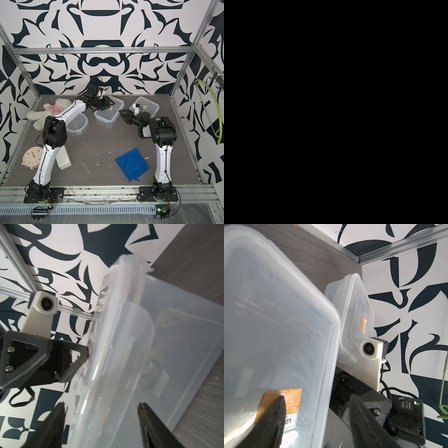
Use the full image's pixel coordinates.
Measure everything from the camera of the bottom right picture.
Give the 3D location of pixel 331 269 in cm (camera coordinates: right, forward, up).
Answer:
(-1.4, 34.0, 16.9)

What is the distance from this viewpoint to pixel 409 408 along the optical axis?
0.749 feet

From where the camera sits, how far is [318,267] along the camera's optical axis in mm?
291

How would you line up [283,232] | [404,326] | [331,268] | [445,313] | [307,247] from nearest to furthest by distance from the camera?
[283,232], [307,247], [331,268], [445,313], [404,326]

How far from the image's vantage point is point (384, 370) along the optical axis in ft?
2.082

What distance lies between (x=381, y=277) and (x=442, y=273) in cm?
18.9

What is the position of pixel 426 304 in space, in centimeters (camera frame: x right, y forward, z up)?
(32.3, 51.9, 10.8)

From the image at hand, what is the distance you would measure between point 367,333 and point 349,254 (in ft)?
0.935

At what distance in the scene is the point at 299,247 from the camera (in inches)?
9.32

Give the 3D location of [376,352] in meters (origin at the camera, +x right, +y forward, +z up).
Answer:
(0.055, 0.190, -0.022)

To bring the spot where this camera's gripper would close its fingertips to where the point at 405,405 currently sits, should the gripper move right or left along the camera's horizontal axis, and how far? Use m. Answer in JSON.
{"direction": "right", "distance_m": 0.127}

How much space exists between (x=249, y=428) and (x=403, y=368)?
2.013 feet

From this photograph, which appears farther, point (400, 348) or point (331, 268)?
point (400, 348)

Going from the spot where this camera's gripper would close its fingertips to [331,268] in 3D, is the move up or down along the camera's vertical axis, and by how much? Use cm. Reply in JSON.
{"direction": "up", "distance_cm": 22.1}

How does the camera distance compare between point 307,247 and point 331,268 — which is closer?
point 307,247

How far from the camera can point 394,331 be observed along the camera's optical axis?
0.586 m

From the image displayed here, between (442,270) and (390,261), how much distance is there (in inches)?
6.64

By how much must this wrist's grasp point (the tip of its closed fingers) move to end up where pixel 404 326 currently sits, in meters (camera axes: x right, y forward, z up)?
(0.287, 0.472, 0.084)

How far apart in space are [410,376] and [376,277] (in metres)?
0.418

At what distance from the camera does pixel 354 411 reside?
0.290 ft

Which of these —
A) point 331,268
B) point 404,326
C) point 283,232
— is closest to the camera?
point 283,232

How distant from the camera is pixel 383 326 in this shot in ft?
1.980

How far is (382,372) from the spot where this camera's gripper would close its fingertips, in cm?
60.1

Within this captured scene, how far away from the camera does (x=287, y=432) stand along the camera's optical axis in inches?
4.02

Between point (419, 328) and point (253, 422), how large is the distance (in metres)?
0.595

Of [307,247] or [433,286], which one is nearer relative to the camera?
[307,247]

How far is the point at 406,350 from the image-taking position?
0.579 m
